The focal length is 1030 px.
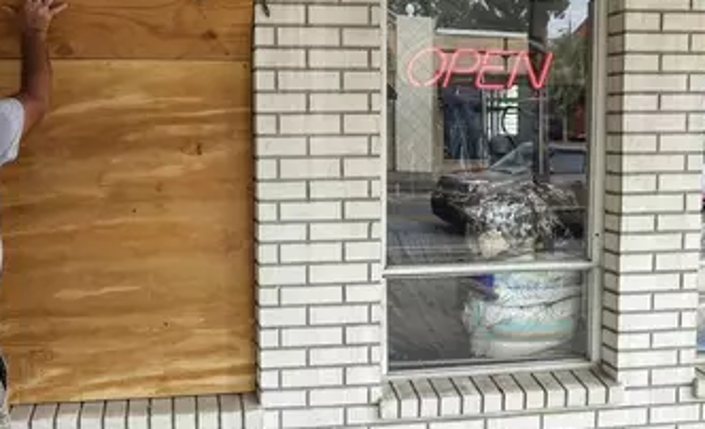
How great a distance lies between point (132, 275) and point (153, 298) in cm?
12

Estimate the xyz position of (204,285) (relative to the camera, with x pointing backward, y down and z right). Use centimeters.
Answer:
(-392, 27, -57)

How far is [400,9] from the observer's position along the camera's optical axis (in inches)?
164

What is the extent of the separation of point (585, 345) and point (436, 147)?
3.55ft

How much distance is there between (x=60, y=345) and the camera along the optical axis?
12.6 feet

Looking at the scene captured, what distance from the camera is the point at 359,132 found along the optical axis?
3.90m

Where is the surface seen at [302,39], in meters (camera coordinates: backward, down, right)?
(-3.82, -0.65, -0.19)

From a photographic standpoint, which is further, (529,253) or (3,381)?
(529,253)

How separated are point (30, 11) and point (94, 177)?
645 millimetres

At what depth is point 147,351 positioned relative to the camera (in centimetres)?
391

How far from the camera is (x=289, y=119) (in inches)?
151

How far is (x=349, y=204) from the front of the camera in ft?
12.8

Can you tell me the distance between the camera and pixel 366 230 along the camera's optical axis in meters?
3.93

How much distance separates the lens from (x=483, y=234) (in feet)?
14.4

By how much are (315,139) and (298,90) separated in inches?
7.5

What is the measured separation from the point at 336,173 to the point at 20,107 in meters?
1.21

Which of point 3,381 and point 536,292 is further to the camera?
point 536,292

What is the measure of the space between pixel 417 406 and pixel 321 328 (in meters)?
0.49

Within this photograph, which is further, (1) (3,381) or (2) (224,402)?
(2) (224,402)

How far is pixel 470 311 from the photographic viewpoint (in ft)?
14.3

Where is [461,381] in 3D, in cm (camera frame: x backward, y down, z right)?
(-420, 68, 45)
